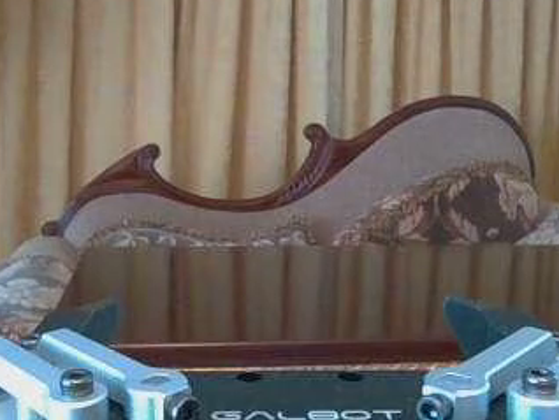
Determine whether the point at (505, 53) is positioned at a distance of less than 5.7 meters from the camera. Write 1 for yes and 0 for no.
1
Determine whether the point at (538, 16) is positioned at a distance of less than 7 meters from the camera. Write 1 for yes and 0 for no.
1
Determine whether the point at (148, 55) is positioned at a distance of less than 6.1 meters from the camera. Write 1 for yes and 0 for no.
1
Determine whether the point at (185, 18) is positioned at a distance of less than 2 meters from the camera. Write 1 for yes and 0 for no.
0
